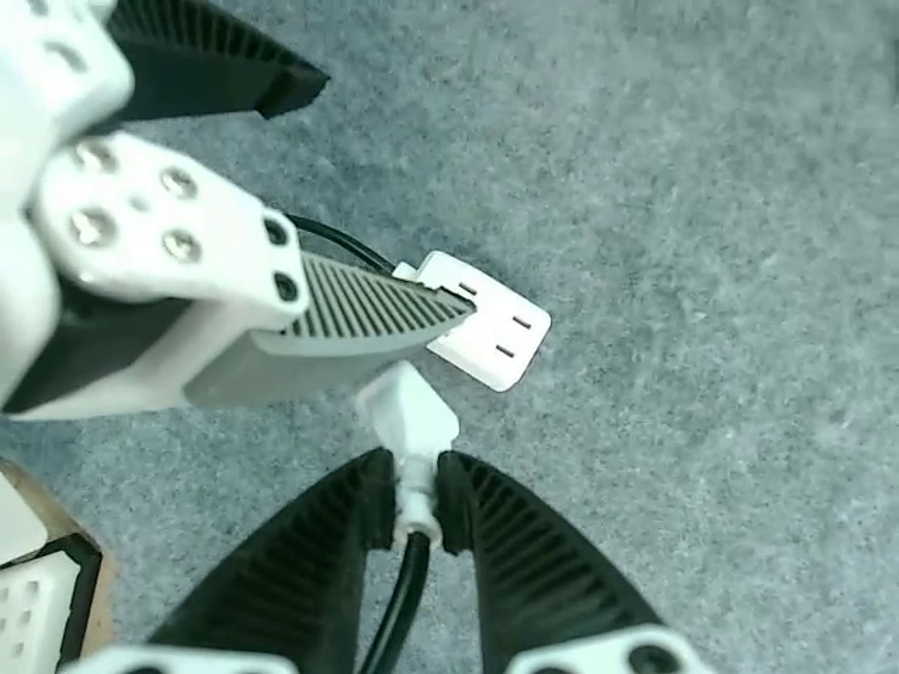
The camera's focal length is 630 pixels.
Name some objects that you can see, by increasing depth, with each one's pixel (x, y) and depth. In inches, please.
- white power strip: [35, 596], 8.2 in
- white power strip: [23, 534], 8.4 in

